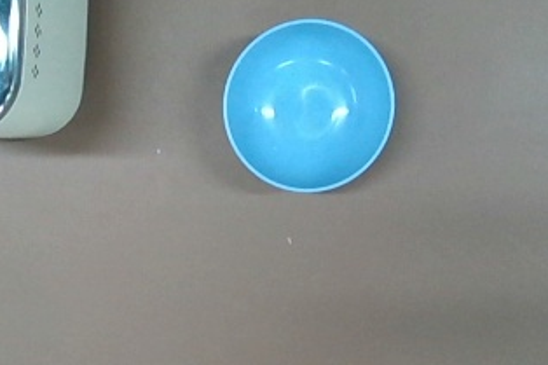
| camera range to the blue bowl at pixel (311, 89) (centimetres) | 56.5 |
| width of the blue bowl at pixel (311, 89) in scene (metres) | 0.136 |
